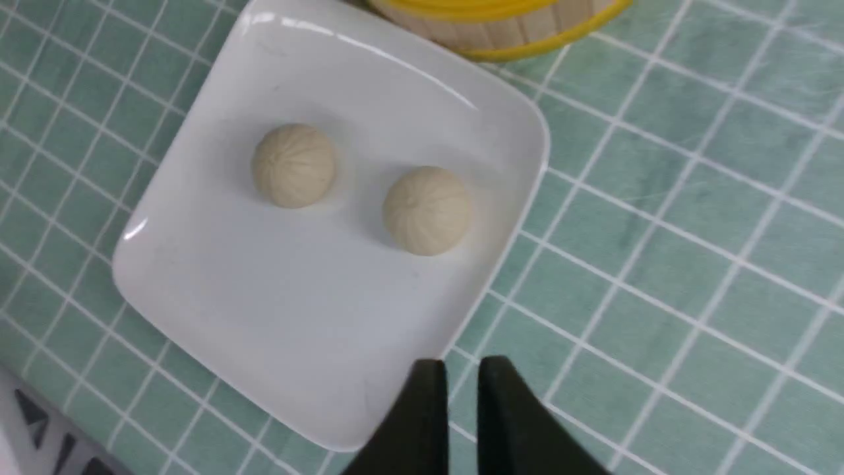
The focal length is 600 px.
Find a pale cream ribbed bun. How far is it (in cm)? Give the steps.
Location: (426, 210)
Edge pixels: (389, 232), (465, 191)
Span in the image = √((465 − 389)² + (232 − 191)²) = 86 px
Real span ≈ 5.4 cm
Depth = focal length × real span / span in the image = 600 × 5.4 / 86 = 37.7 cm
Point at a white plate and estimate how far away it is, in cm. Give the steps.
Location: (282, 291)
Edge pixels: (236, 388), (423, 40)
Span in the image = √((423 − 236)² + (388 − 40)²) = 395 px
Real span ≈ 25.9 cm
Depth = focal length × real span / span in the image = 600 × 25.9 / 395 = 39.3 cm
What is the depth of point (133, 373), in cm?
43.5
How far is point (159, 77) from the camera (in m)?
0.465
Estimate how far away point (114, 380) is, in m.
0.439
